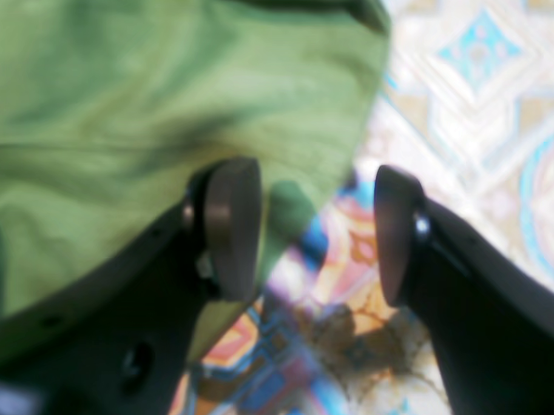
the spot at x=540, y=363-the spot at x=286, y=106 closer to camera ... The spot at x=540, y=363.
viewer distance to the spot at x=6, y=276 ... 136 mm.
depth at the spot at x=296, y=164 ... 138 mm.
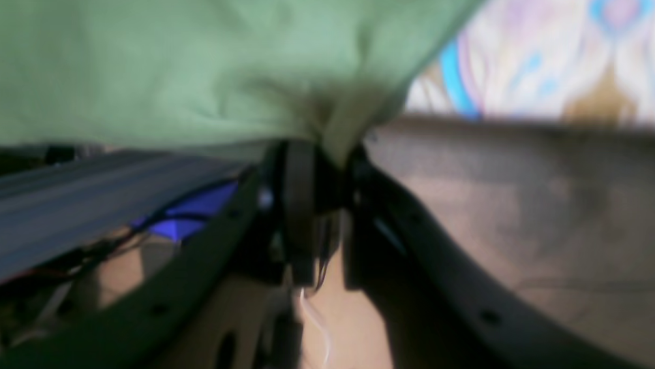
the spot at x=12, y=263-the spot at x=554, y=333 closer to camera ... The spot at x=554, y=333.
viewer distance to the spot at x=610, y=86 ... 96 mm.
depth at the spot at x=9, y=208 ... 273 mm.
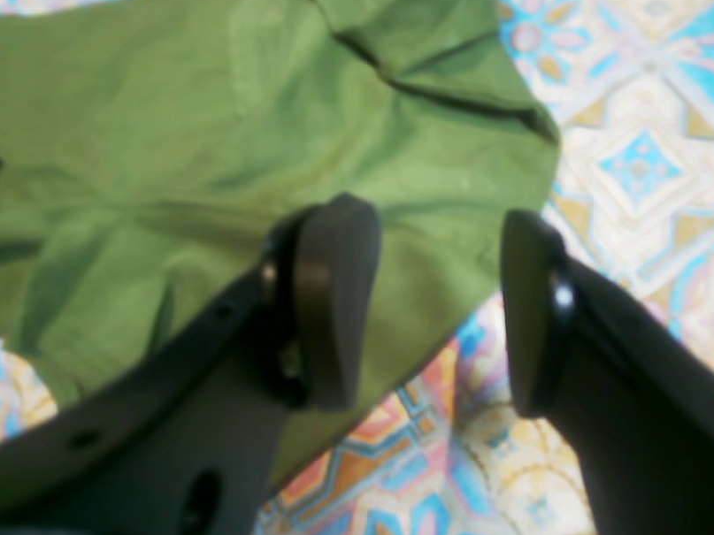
the spot at x=572, y=44-the spot at x=218, y=34 closer to camera ... The spot at x=572, y=44.
viewer distance to the spot at x=131, y=19 ... 292 mm.
depth at the spot at x=402, y=485 ... 194 mm.
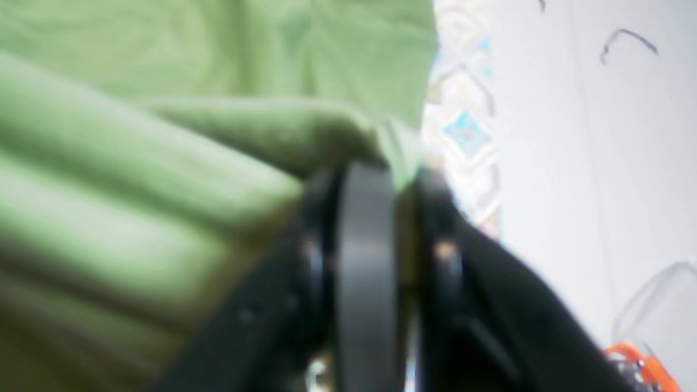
the spot at x=508, y=162-the spot at x=678, y=81 closer to camera ... The spot at x=508, y=162.
viewer distance to the spot at x=548, y=262 ... 399 mm.
depth at the spot at x=675, y=130 ... 498 mm.
